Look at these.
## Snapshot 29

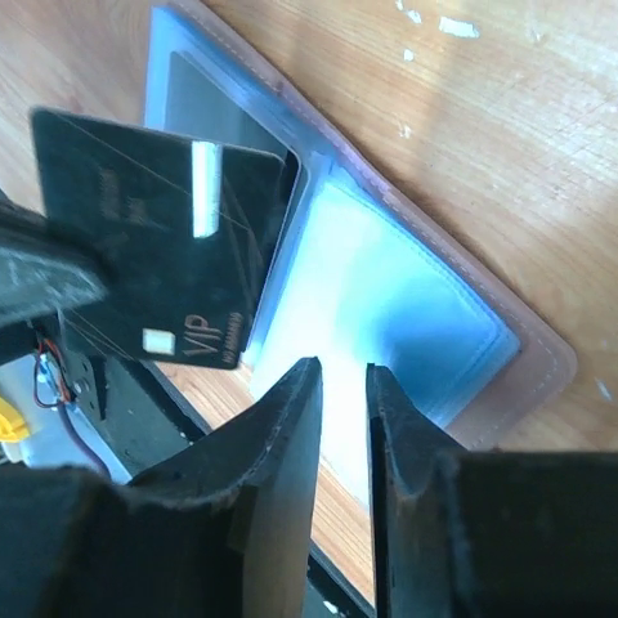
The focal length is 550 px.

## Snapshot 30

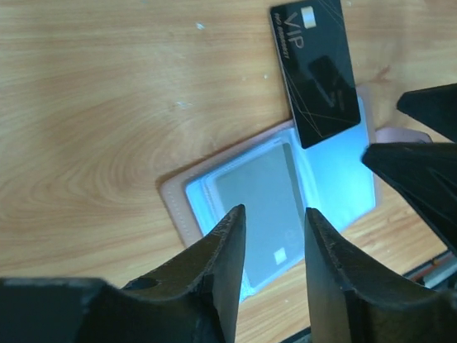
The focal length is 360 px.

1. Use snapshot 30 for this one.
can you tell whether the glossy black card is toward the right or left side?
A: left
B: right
B
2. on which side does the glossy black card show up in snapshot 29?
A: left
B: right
A
